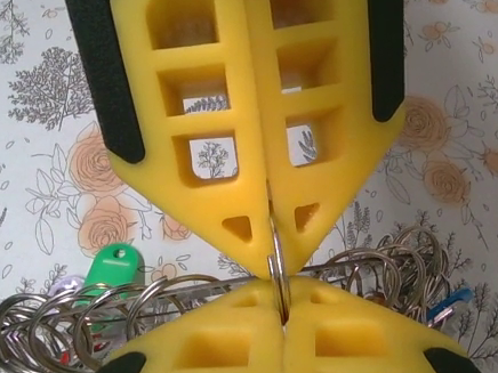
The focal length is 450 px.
(1) Across the image, toward the blue tag at (456, 299), which way does the green tag at (112, 268) need to go? Left or right?
Solution: Right.
(2) Should the gripper move down or up in the image if it needs to close in on the blue tag at (456, 299)?
Solution: Down.
